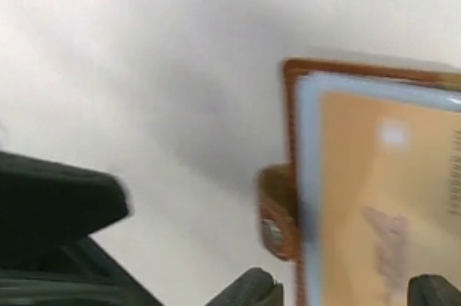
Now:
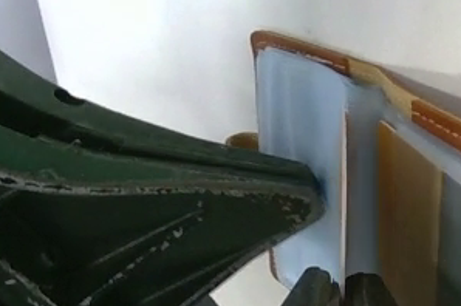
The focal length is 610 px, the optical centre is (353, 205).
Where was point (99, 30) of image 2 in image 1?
out of view
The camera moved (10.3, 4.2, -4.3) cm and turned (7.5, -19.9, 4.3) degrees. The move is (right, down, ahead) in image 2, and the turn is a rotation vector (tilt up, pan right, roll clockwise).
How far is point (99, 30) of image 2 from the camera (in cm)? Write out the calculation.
In image 1: out of view, so can't triangulate
Depth ≈ 40.5 cm
